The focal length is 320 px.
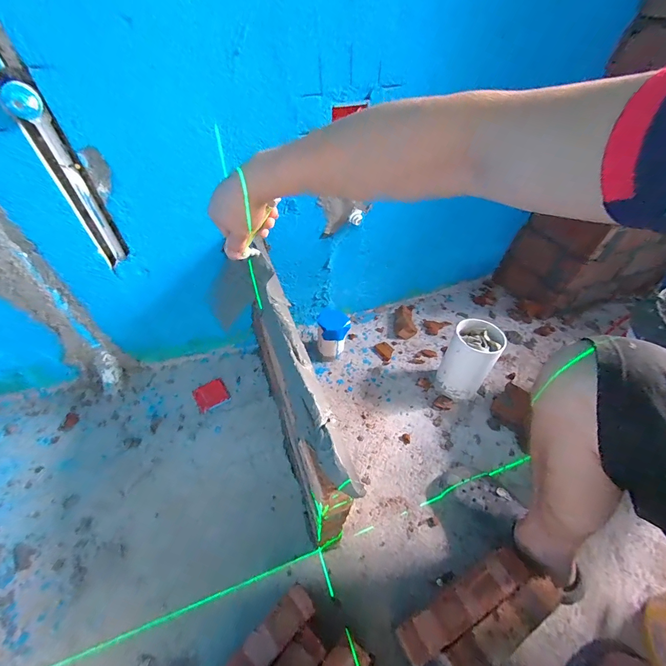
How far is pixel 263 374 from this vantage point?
2.808 ft

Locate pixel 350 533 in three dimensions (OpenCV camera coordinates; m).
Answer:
(0.035, 0.391, 0.630)

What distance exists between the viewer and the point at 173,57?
47.1cm

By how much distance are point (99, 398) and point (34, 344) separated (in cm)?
18.4

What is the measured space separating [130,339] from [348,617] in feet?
2.427

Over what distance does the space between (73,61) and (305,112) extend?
336 mm

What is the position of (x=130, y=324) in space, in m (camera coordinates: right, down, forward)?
(-0.477, -0.020, 0.759)

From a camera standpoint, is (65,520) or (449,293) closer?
(65,520)

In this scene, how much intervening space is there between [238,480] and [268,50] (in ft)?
2.536

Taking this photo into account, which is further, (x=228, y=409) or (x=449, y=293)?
(x=449, y=293)

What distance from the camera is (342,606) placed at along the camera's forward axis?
56.1cm

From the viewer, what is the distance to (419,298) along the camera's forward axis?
110.3 cm

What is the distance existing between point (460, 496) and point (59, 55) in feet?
3.123

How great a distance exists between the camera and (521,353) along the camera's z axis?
0.970 metres

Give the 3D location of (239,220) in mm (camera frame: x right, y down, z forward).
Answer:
(-115, -139, 397)

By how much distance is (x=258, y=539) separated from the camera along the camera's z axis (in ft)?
2.013

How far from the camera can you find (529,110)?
23.2 centimetres

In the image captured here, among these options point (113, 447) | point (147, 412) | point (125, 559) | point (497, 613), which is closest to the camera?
point (497, 613)

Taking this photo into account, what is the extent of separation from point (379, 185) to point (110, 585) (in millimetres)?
752

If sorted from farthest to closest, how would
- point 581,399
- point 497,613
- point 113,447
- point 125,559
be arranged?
1. point 113,447
2. point 125,559
3. point 497,613
4. point 581,399

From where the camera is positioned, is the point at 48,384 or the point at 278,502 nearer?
the point at 278,502

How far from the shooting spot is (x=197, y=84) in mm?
502

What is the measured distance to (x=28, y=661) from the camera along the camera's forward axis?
0.495 meters
